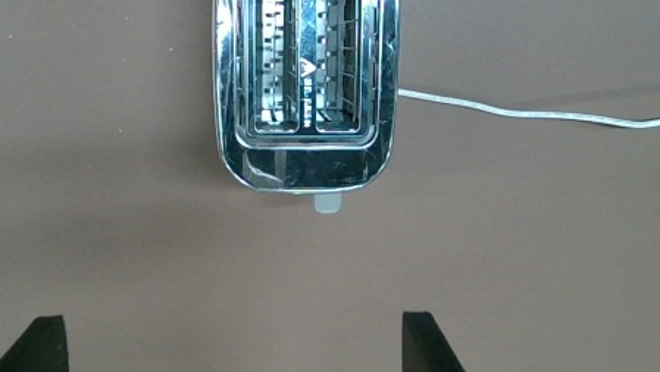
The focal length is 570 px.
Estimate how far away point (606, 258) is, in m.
0.69
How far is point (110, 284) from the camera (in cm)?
67.9
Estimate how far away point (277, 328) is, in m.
0.69
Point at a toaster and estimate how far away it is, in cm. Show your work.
Pixel: (307, 40)
Opposite edges: (212, 44), (399, 44)
Apparent size = 399 - 212 = 187 px
Real size ≈ 15.6 cm
Distance from the camera = focal length × real size / apparent size = 570 × 15.6 / 187 = 47.6 cm
